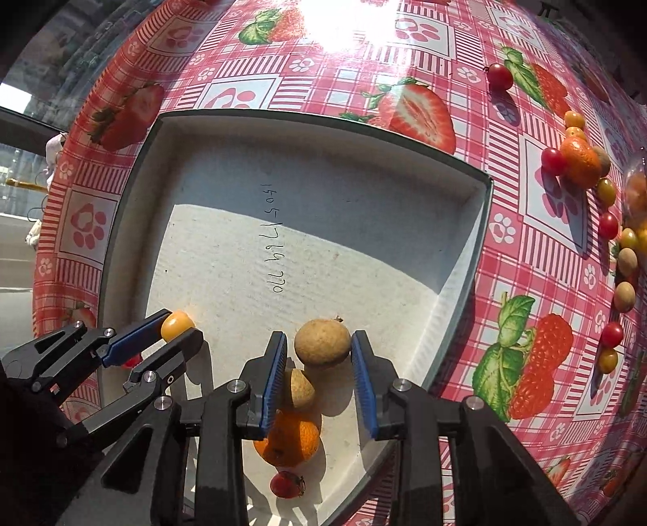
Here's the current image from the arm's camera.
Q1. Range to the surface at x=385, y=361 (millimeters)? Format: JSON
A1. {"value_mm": 93}

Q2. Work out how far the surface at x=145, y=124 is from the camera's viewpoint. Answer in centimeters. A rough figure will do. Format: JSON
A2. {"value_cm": 16}

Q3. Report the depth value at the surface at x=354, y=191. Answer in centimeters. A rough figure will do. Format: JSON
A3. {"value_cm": 13}

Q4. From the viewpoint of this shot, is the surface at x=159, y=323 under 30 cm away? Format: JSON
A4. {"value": true}

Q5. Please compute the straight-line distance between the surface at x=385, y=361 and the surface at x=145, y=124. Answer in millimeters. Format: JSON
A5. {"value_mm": 273}

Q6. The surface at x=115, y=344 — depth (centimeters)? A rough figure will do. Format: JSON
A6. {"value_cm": 10}

